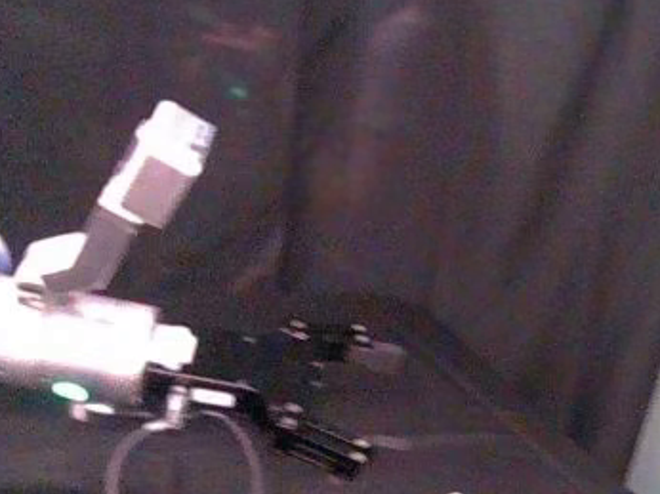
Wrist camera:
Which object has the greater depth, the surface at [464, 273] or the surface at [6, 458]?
The surface at [464, 273] sits farther back.

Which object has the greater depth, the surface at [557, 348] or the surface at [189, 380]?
The surface at [557, 348] sits farther back.

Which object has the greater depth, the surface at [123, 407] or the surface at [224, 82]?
The surface at [224, 82] sits farther back.

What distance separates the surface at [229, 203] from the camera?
Roughly 88.8 cm from the viewpoint.

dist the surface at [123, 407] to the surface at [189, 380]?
About 4.4 cm.

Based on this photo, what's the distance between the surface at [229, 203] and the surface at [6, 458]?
About 42.6 cm.

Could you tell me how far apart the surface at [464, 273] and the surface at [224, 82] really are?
Somewhere around 37.0 cm.

